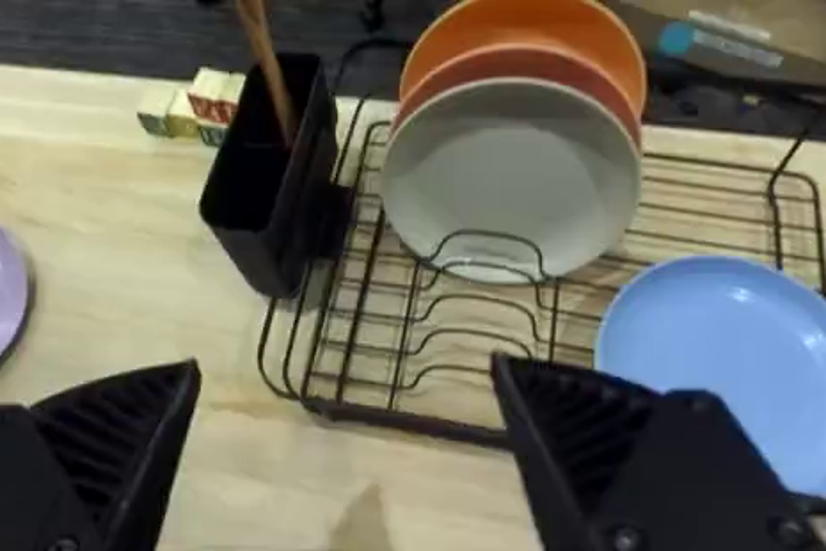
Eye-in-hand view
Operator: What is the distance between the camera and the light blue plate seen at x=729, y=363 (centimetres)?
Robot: ~45.5 cm
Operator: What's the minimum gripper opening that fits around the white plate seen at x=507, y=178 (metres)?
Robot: ~0.172 m
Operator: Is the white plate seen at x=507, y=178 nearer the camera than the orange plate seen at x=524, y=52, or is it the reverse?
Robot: The orange plate
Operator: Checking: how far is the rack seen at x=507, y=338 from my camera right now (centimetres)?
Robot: ~50.1 cm
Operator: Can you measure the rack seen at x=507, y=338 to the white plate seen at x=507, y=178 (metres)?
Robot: ~0.122 m
